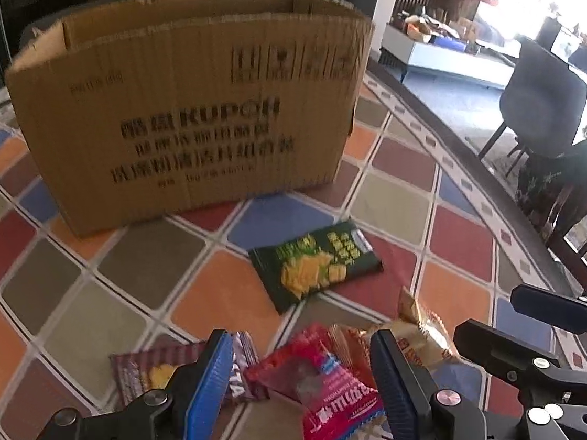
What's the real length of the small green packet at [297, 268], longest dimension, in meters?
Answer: Tip to tip, the small green packet at [297, 268] measures about 0.083 m.
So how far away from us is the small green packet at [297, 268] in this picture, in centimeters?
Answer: Relative to the camera, the small green packet at [297, 268] sits at a depth of 22.0 cm.
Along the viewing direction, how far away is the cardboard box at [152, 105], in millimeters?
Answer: The camera sees the cardboard box at [152, 105] at a depth of 158 mm.
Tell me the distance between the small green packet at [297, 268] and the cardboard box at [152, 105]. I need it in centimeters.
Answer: The cardboard box at [152, 105] lies at a distance from the small green packet at [297, 268] of about 14.2 cm.
